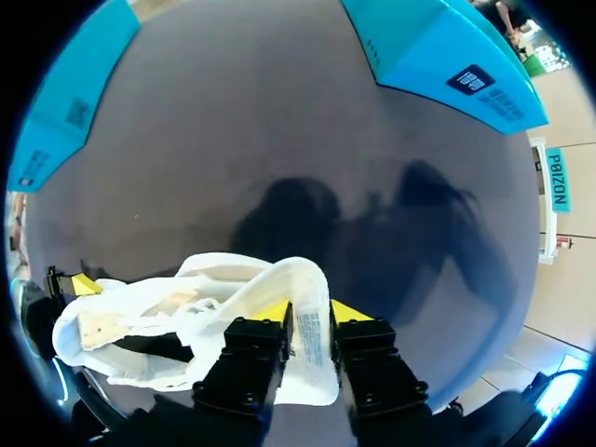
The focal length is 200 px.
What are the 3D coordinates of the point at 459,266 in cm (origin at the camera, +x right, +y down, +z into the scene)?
(19.9, 5.1, 20.6)

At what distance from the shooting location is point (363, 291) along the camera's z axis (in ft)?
0.60

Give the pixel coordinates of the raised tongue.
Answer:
[313, 321]

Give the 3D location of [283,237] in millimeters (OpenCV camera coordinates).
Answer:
(-24, 7, 166)

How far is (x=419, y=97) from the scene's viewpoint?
0.18 m

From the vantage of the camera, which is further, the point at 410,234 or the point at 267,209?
the point at 410,234

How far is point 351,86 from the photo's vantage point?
6.64 inches

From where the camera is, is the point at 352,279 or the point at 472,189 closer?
the point at 352,279

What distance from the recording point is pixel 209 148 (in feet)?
0.49

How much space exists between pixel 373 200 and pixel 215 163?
150 mm

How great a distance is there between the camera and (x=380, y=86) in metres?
0.17

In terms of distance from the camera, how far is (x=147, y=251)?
0.14 meters

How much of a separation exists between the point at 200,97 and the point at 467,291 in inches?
16.61

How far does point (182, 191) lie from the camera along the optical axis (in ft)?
0.49

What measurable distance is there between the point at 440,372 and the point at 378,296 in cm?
24.4

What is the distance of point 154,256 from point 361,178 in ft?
0.71

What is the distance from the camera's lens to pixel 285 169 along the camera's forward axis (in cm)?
16.4

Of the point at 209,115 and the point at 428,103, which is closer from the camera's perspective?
the point at 209,115
